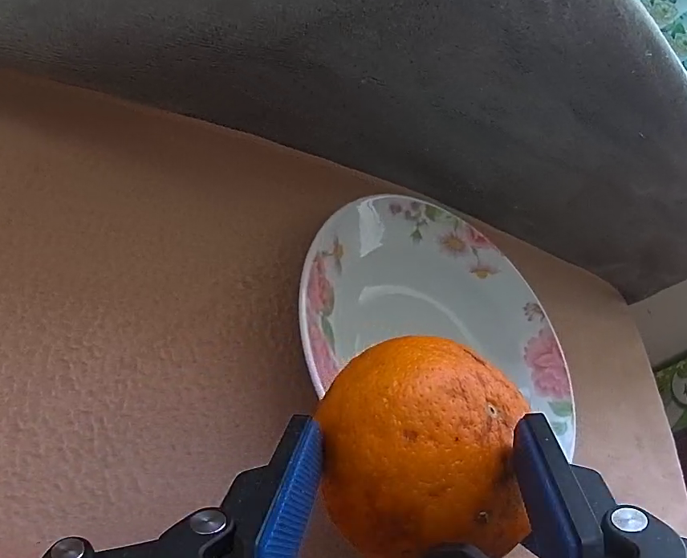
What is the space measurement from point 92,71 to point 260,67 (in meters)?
0.076

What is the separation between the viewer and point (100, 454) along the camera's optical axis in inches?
5.78

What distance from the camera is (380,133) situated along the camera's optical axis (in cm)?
24.6

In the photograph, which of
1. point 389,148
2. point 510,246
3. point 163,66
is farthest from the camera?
point 510,246

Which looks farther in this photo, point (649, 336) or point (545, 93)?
point (649, 336)

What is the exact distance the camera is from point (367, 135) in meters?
0.247

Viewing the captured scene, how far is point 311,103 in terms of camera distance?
0.721ft

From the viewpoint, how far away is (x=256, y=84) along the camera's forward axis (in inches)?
8.00

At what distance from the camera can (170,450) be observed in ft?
0.533

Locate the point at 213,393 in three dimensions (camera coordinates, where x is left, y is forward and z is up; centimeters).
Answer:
(5.1, 18.3, -4.3)

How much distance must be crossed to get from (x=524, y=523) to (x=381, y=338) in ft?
0.431

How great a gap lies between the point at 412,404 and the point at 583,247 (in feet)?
1.053

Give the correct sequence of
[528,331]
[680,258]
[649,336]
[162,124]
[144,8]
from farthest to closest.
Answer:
[649,336]
[680,258]
[528,331]
[162,124]
[144,8]

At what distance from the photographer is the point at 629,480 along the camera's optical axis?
1.031 ft

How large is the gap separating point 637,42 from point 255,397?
0.822 ft

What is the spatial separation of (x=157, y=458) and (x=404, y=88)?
0.608 feet

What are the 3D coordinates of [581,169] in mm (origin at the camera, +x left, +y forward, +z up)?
(-151, 287, 73)

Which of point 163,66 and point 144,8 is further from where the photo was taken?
point 163,66

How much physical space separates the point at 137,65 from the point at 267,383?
5.69 inches

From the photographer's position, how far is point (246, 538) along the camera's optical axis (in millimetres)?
77

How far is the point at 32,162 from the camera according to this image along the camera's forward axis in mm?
176

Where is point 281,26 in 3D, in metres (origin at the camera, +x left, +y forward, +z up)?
(0.027, 0.174, 0.098)

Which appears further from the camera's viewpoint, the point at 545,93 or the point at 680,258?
the point at 680,258
